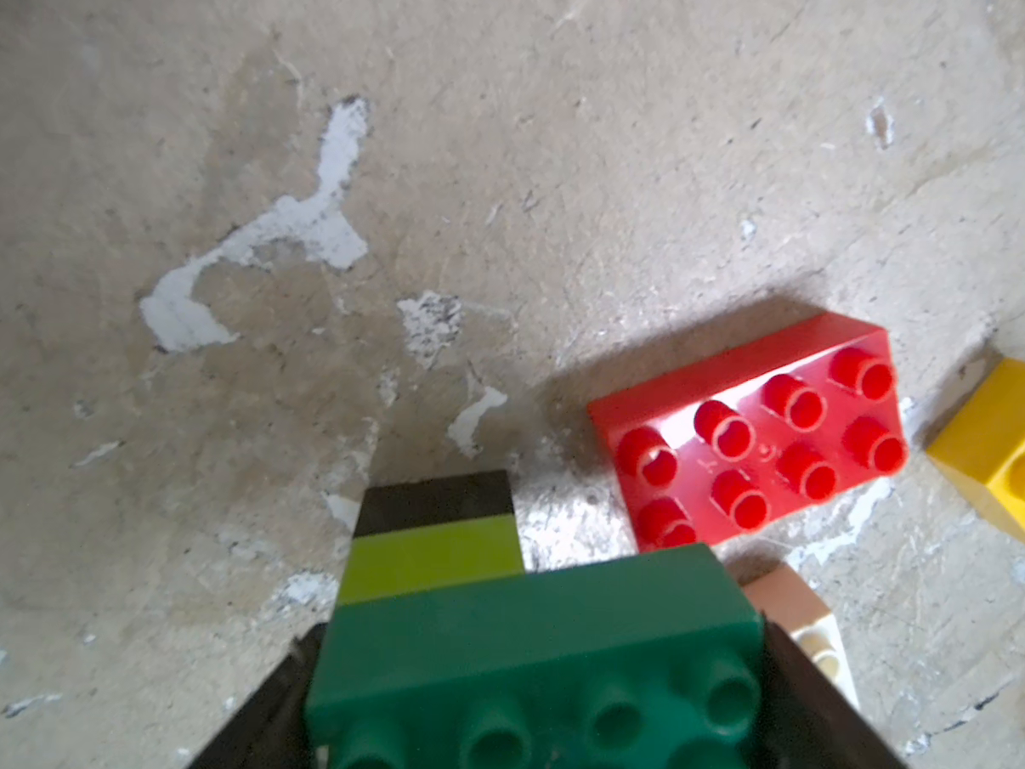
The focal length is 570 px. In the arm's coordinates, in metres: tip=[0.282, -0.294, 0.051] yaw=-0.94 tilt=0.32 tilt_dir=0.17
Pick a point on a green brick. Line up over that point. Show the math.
Green brick: pixel (528, 713)
Spot straight below the gripper: (552, 657)
Gap right in the image ≈ -0.005 m
Gap up in the image ≈ 0.008 m (measured parallel to the ground, though from here the point appears below the landing spot)
Image right, in the arm's axes = (cos(yaw), sin(yaw)) = (cos(-0.94), sin(-0.94)) = (0.590, -0.808)
Image up, in the arm's axes = (-sin(yaw), cos(yaw)) = (0.808, 0.590)
Move = gap right × image right + gap up × image up = -0.005 × (0.590, -0.808) + 0.008 × (0.808, 0.590) = (0.004, 0.009) m
New position = tip + move = (0.282, -0.294) + (0.004, 0.009) = (0.286, -0.285) m
Distance to move = √(0.004² + 0.009²) = 0.010 m
Lined up to begin with (within 0.02 m)? 0.010 < 0.02, so yes
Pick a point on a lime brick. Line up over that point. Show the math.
Lime brick: pixel (409, 561)
Spot straight below the gripper: (552, 657)
Gap right in the image ≈ -0.023 m
Gap up in the image ≈ 0.012 m
Image right, in the arm's axes = (cos(yaw), sin(yaw)) = (cos(-0.94), sin(-0.94)) = (0.590, -0.808)
Image up, in the arm's axes = (-sin(yaw), cos(yaw)) = (0.808, 0.590)
Move = gap right × image right + gap up × image up = -0.023 × (0.590, -0.808) + 0.012 × (0.808, 0.590) = (-0.004, 0.026) m
New position = tip + move = (0.282, -0.294) + (-0.004, 0.026) = (0.278, -0.268) m
Distance to move = √((-0.004)² + 0.026²) = 0.026 m
Lined up to begin with (within 0.02 m)? 0.026 ≥ 0.02, so no
